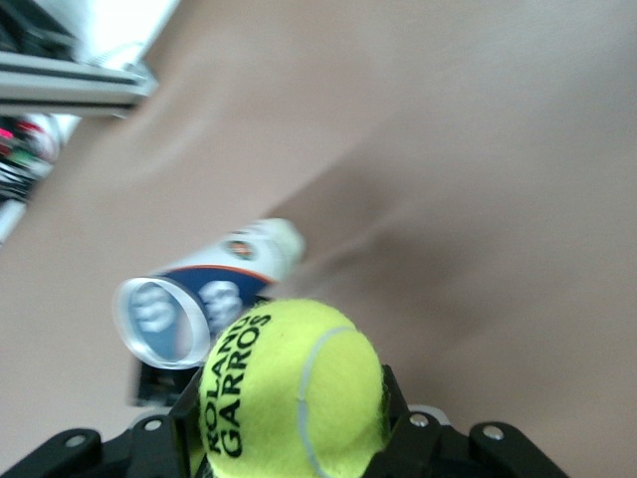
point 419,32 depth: 358 mm
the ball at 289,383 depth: 113 mm
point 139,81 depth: 459 mm
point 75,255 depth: 598 mm
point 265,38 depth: 406 mm
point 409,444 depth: 100 mm
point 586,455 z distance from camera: 421 mm
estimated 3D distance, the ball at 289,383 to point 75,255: 613 mm
